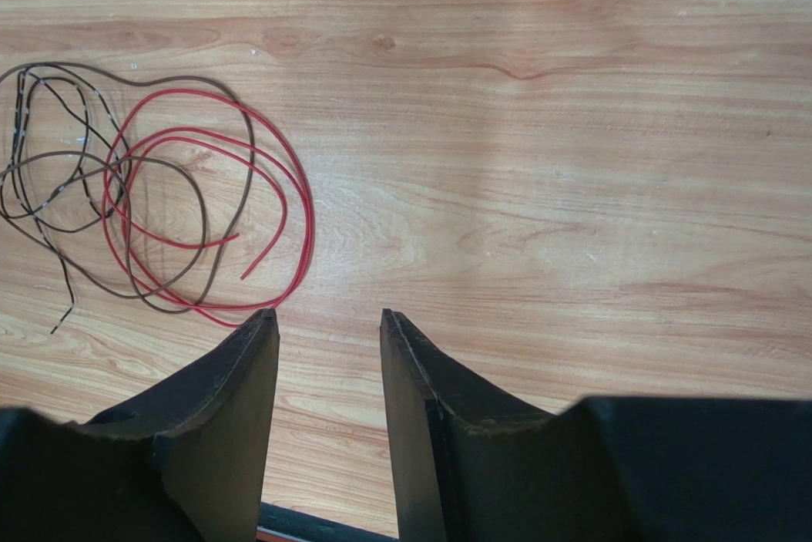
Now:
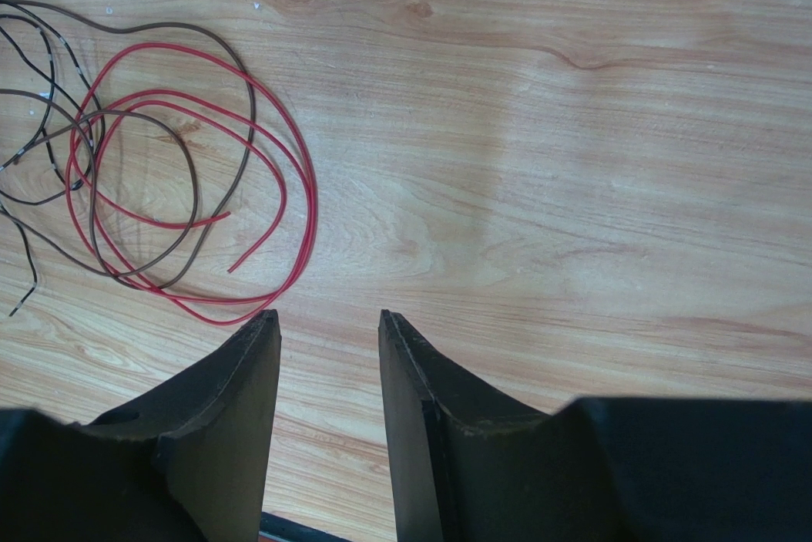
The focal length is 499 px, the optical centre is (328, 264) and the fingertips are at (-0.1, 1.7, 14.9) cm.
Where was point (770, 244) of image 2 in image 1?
[699, 212]
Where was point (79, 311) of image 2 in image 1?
[111, 327]
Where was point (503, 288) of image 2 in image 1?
[478, 272]
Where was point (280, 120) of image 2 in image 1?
[278, 143]
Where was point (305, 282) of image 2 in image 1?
[308, 283]
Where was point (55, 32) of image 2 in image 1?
[91, 87]
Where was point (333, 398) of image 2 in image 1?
[339, 388]
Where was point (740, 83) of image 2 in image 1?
[650, 80]
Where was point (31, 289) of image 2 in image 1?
[68, 311]
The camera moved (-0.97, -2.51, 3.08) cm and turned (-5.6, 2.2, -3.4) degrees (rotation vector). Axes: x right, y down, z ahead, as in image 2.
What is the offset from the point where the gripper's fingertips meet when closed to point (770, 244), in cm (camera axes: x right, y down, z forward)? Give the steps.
Same point in image 1: (699, 212)
Lens distortion: small
Corrected for the turn = (699, 212) rotated by (5.6, -2.2, 3.4) degrees = (678, 186)
Shift in x = 678 - 770 = -92 px
Pixels from centre = 678 - 328 = 350 px
Depth = (focal length × move right - pixels from centre × move ahead) / shift = (499 × (-0.97) - 350 × 3.08) / (-92) = (-484.03 - 1078) / (-92) = -1562.03 / (-92) = 17.0 cm
Right of the camera ≈ 15.3 cm
Down from the camera ≈ -0.7 cm
Offset = (right, down, depth) - fingertips = (15.3, -0.7, 17.0) - (-0.1, 1.7, 14.9) = (15.4, -2.4, 2.1) cm
Between the fingers? no
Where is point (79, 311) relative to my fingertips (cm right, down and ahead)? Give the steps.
Same point in image 1: (111, 327)
Lens distortion: small
Corrected for the turn = (111, 327) rotated by (5.6, -2.2, 3.4) degrees = (87, 265)
Shift in y = 265 - 311 = -46 px
Pixels from centre = 265 - 264 = 1 px
Depth = (focal length × move down - pixels from centre × move ahead) / shift = (499 × (-2.51) - 1 × 3.08) / (-46) = (-1252.49 - 3.08) / (-46) = -1255.57 / (-46) = 27.3 cm
Right of the camera = (x - centre x) × depth / focal length = (79 - 328) × 27.3 / 499 = -13.6 cm
Down from the camera = (y - centre y) × depth / focal length = (311 - 264) × 27.3 / 499 = 2.6 cm
Offset = (right, down, depth) - fingertips = (-13.6, 2.6, 27.3) - (-0.1, 1.7, 14.9) = (-13.5, 0.9, 12.4) cm
Between the fingers? no
